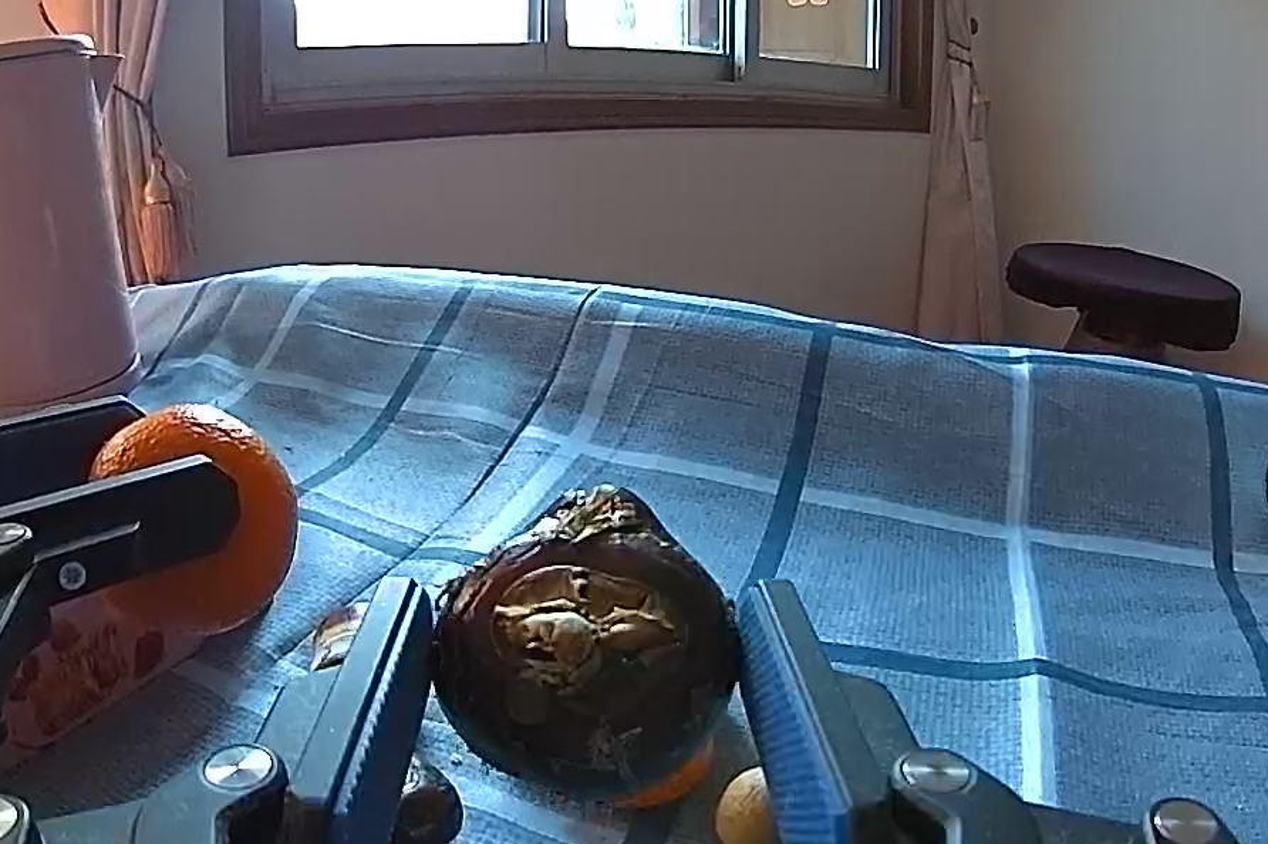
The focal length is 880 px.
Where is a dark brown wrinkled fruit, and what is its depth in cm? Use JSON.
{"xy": [587, 655], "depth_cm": 10.6}
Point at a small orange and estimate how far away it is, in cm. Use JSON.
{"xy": [216, 591], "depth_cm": 16.1}
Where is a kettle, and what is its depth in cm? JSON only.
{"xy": [27, 323], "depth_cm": 44.5}
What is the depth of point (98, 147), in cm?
46.5
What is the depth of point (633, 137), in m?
1.640
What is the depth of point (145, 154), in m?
1.022
